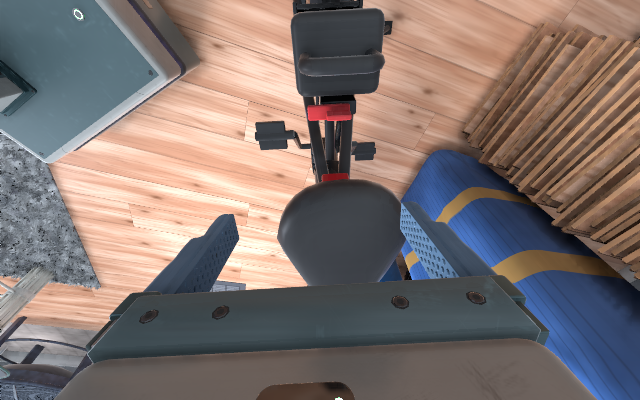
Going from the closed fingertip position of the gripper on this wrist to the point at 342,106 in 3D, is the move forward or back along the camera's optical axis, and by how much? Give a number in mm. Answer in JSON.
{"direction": "forward", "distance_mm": 96}

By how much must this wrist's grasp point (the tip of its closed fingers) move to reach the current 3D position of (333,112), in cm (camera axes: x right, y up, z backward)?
(1.6, 10.7, -9.1)

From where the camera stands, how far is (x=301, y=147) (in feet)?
2.41

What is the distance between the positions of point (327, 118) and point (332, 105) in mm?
21

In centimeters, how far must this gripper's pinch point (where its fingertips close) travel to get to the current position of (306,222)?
9.0

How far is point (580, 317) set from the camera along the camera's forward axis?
42.9 cm

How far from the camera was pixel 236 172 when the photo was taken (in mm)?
1051

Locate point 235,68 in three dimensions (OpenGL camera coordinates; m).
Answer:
(-0.282, 0.439, -0.802)

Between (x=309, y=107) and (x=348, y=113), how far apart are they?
1.70 inches

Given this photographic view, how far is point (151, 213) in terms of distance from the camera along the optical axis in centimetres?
118.7

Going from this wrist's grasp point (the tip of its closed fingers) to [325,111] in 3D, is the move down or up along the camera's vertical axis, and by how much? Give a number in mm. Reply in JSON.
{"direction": "up", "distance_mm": 111}

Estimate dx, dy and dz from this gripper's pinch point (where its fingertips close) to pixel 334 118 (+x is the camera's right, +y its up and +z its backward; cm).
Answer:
(1.6, 9.9, -8.5)

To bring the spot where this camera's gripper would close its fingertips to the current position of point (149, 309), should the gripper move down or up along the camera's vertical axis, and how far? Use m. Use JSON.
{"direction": "down", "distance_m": 0.018}

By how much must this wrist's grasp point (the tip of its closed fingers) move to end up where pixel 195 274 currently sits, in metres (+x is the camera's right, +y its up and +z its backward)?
(-0.056, -0.020, 0.053)

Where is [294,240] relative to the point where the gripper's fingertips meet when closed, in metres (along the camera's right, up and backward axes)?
(-0.027, -0.031, -0.104)

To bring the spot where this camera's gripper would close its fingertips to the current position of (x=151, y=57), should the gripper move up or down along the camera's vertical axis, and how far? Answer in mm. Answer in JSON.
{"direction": "up", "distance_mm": 347}

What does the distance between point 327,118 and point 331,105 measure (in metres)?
0.02

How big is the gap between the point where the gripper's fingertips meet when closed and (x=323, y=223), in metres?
0.09

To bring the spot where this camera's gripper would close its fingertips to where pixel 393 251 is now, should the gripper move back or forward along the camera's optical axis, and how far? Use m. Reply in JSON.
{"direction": "forward", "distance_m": 0.117}

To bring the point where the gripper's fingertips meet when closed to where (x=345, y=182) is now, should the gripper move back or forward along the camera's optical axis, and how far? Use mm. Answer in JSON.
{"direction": "forward", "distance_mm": 83}
